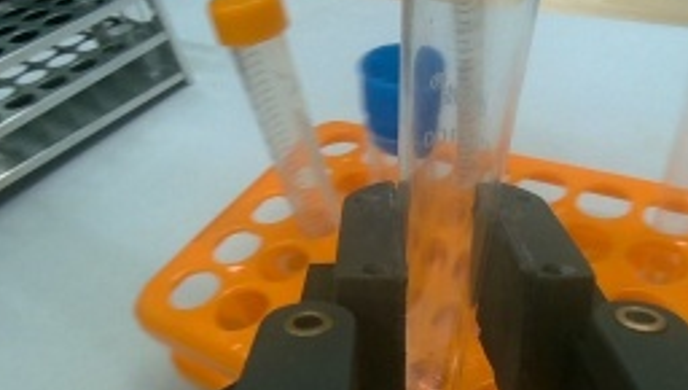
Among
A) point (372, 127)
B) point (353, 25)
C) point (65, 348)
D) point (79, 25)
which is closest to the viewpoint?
point (372, 127)

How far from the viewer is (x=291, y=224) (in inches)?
8.61

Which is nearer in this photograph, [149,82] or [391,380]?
[391,380]

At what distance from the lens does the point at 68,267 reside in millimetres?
308

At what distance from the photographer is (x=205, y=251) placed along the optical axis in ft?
0.711

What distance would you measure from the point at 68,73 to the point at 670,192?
1.153 feet

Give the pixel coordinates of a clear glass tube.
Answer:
(452,119)

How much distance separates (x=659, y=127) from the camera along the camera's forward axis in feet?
0.962

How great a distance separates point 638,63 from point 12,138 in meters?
0.378

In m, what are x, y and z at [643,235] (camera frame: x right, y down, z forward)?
(0.095, 0.013, 0.177)

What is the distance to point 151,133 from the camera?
15.68 inches

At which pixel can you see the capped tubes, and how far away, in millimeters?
(278, 106), 185 millimeters

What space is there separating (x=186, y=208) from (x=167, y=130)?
0.301 feet

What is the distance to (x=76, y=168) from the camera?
0.383m

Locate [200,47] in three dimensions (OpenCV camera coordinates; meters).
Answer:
(-0.115, -0.119, 0.497)

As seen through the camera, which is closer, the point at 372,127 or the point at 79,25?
the point at 372,127

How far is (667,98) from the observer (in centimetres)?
31.3

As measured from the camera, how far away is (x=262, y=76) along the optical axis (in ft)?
0.584

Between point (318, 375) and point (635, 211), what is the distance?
160 mm
